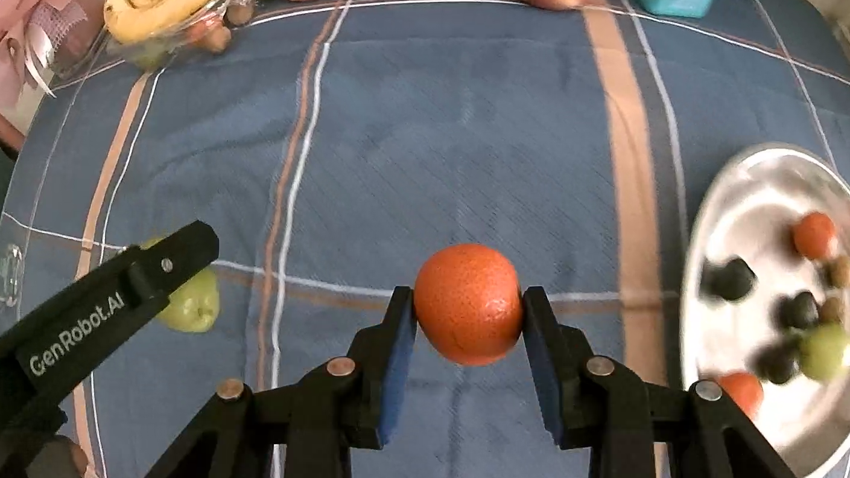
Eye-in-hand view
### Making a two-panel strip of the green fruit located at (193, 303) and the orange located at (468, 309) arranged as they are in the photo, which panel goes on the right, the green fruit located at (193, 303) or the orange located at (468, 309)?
the orange

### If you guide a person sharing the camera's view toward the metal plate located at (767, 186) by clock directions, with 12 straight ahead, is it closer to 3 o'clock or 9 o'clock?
3 o'clock

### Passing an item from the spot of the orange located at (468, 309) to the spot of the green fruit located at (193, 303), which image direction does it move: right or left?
left

